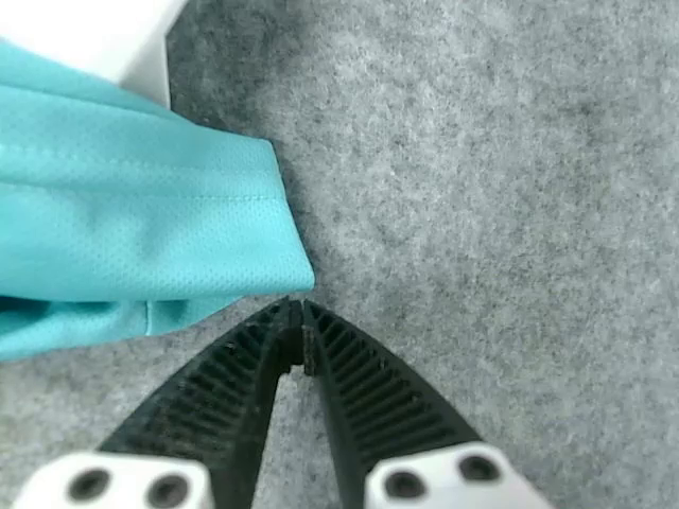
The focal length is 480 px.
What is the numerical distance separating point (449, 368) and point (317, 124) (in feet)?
0.268

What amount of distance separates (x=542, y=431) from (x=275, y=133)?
119mm

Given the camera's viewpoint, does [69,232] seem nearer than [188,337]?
Yes

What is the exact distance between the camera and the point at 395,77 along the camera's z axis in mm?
143

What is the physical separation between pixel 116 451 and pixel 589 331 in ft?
0.433

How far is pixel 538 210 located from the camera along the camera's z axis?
0.146m

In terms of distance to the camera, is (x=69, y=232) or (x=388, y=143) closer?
(x=69, y=232)

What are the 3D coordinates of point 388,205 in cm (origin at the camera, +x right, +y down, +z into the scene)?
(1.6, -1.3, 14.2)

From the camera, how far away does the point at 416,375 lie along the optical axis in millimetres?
100

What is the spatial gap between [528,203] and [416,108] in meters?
0.044

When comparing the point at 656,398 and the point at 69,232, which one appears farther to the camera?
the point at 656,398

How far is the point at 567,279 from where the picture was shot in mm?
147

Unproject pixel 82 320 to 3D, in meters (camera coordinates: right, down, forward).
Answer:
(-0.054, 0.015, 0.103)

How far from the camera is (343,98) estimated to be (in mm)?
142

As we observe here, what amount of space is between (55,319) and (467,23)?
0.447 ft

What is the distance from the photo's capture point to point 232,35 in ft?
0.458

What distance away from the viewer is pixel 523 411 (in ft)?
0.474

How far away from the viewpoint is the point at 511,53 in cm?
14.7

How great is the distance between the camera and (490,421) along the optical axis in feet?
0.471

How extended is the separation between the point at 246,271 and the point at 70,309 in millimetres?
38

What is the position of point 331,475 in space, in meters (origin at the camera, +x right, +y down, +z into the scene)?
(-0.001, 0.065, 0.138)
